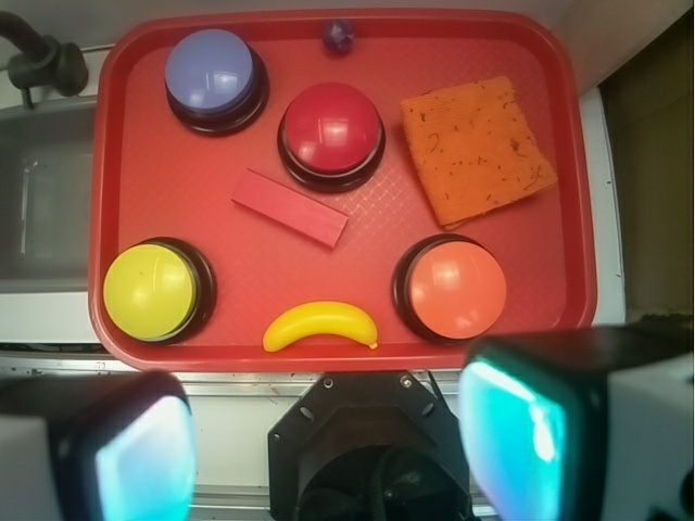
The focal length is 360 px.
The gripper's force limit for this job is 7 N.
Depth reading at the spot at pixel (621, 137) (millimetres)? 308
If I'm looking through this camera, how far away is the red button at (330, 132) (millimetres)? 270
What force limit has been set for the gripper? 7 N
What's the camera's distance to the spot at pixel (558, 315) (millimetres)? 298
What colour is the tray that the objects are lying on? Red
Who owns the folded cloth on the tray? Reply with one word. Unknown
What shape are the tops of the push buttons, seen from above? Round
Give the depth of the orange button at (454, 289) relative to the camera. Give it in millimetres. 264
